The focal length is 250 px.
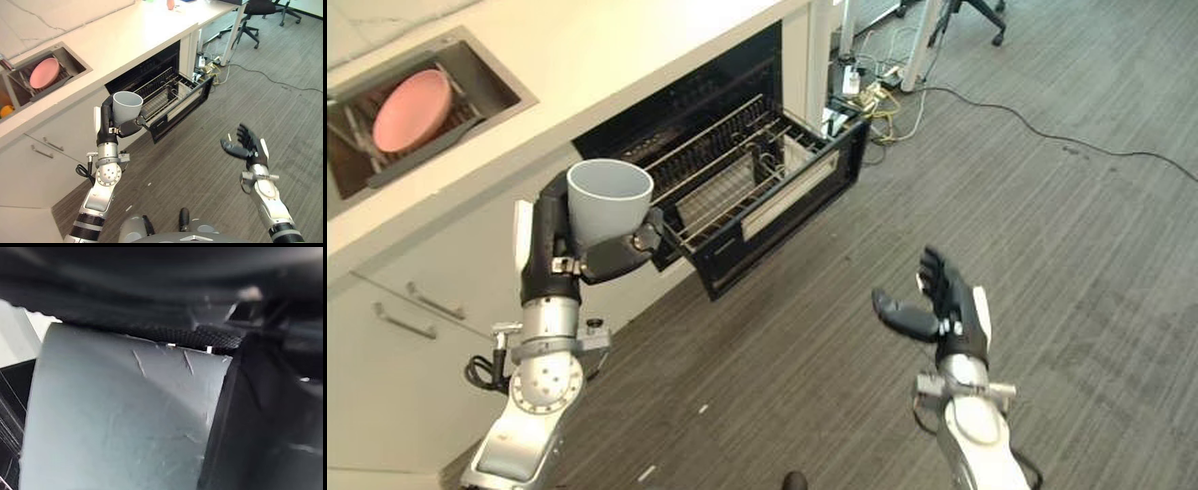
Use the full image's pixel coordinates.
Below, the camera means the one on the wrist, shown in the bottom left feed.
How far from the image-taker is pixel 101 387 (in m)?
0.086

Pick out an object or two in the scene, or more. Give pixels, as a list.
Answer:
- cup [118,437]

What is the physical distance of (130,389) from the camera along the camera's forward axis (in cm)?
8.6

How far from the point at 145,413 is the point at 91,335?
31 millimetres

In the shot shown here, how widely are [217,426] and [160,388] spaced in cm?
2.6

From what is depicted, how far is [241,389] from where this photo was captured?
57 millimetres

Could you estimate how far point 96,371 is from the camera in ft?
0.283

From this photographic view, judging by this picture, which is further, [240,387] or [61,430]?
[61,430]

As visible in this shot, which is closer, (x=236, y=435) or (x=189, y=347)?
(x=236, y=435)

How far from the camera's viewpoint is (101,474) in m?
0.084

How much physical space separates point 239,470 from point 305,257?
0.153 feet

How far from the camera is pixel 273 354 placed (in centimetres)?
5.1

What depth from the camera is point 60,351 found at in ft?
0.284

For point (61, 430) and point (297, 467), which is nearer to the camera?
point (297, 467)

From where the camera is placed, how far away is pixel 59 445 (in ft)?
0.274

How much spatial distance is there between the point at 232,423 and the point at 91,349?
52 millimetres

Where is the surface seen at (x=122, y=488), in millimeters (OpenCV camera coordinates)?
(-13, 41, 84)

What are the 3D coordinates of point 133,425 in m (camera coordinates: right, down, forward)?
(-0.009, 0.019, 0.085)
